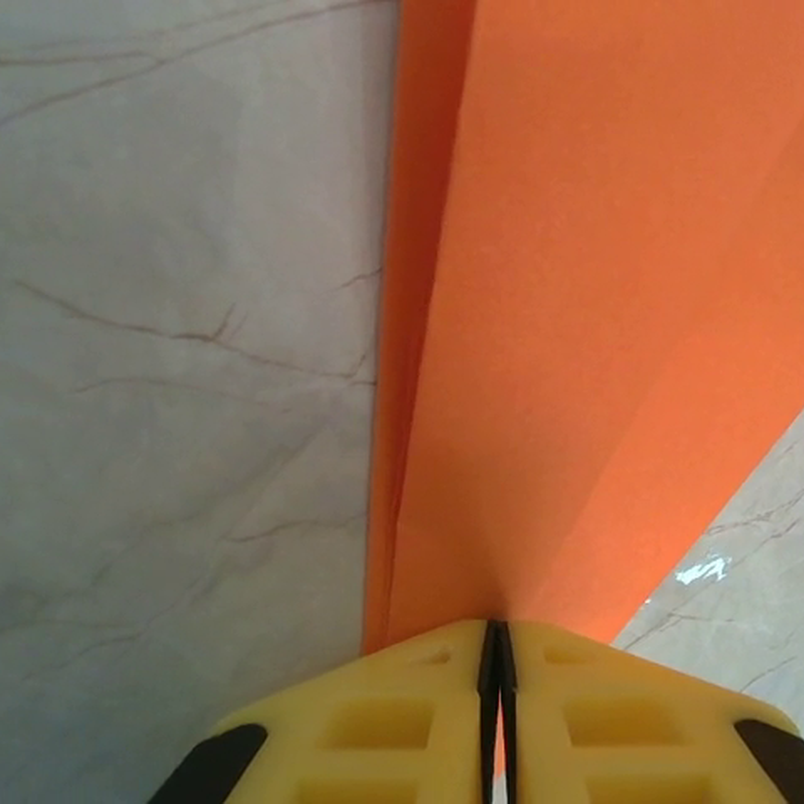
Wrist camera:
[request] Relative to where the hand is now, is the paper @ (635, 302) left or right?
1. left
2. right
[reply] 2. right
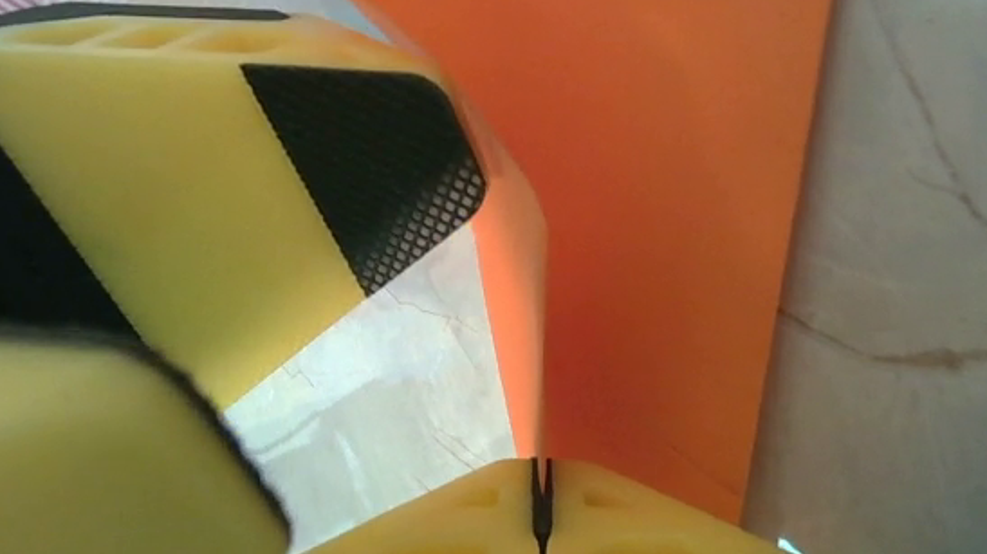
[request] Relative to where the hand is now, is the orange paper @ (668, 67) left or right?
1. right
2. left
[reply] 1. right
